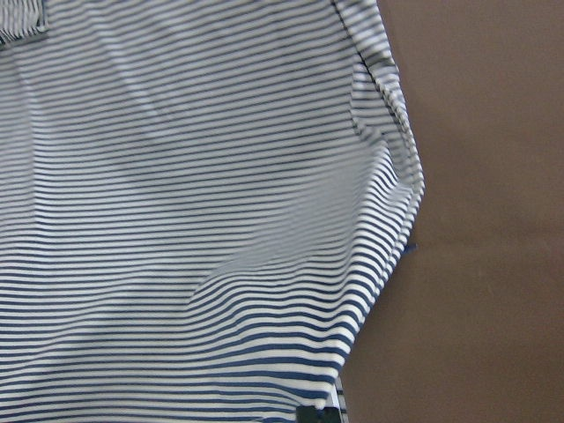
[INFO] nearer of point <85, 156> and point <548, 14>: point <548, 14>
[INFO] distance from camera to point <246, 65>: 0.37 meters
[INFO] closer to camera (point <236, 115> vs point <476, 178>): point <476, 178>
[INFO] direct distance point <530, 116>–point <246, 65>: 0.23 meters
[INFO] range point <536, 156> to point <85, 156>: 0.40 meters
[INFO] point <530, 116> distance to camera: 0.28 meters
[INFO] point <536, 156> depth (from camera): 0.29 meters
